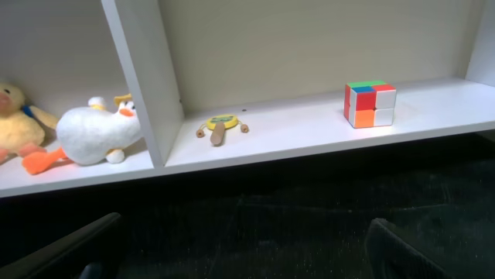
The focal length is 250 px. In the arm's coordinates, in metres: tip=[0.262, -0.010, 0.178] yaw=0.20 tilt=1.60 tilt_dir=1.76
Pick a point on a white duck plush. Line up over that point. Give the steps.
White duck plush: pixel (97, 133)
Spot straight below the gripper: below the picture
Error right in the picture ≈ -0.188 m
Error up in the picture ≈ 0.197 m
Picture right, in the arm's axes = (cos(yaw), sin(yaw)) = (cos(0.20), sin(0.20)) = (0.980, 0.199)
Picture up, in the arm's axes = (-sin(yaw), cos(yaw)) = (-0.199, 0.980)
Move = error right · picture right + error up · picture up = -0.188 · (0.980, 0.199) + 0.197 · (-0.199, 0.980) = (-0.223, 0.156) m
New position = tip + move = (0.262, -0.010) + (-0.223, 0.156) = (0.039, 0.146) m
Distance to move = √((-0.223)² + 0.156²) = 0.272 m
Lined up to begin with (within 0.02 m)? 0.272 ≥ 0.02, so no
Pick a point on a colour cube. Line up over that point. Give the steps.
Colour cube: pixel (369, 104)
Spot straight below the gripper: below the picture
Error right in the picture ≈ 0.148 m
Error up in the picture ≈ 0.238 m
Picture right, in the arm's axes = (cos(yaw), sin(yaw)) = (cos(0.20), sin(0.20)) = (0.980, 0.199)
Picture up, in the arm's axes = (-sin(yaw), cos(yaw)) = (-0.199, 0.980)
Move = error right · picture right + error up · picture up = 0.148 · (0.980, 0.199) + 0.238 · (-0.199, 0.980) = (0.098, 0.263) m
New position = tip + move = (0.262, -0.010) + (0.098, 0.263) = (0.360, 0.253) m
Distance to move = √(0.098² + 0.263²) = 0.281 m
Lined up to begin with (within 0.02 m)? 0.281 ≥ 0.02, so no
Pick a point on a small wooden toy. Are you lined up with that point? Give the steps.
Small wooden toy: pixel (221, 126)
Spot straight below the gripper: below the picture
Error right in the picture ≈ -0.051 m
Error up in the picture ≈ 0.268 m
Picture right, in the arm's axes = (cos(yaw), sin(yaw)) = (cos(0.20), sin(0.20)) = (0.980, 0.199)
Picture up, in the arm's axes = (-sin(yaw), cos(yaw)) = (-0.199, 0.980)
Move = error right · picture right + error up · picture up = -0.051 · (0.980, 0.199) + 0.268 · (-0.199, 0.980) = (-0.103, 0.252) m
New position = tip + move = (0.262, -0.010) + (-0.103, 0.252) = (0.159, 0.242) m
Distance to move = √((-0.103)² + 0.252²) = 0.272 m
Lined up (within 0.02 m)? 0.272 ≥ 0.02, so no
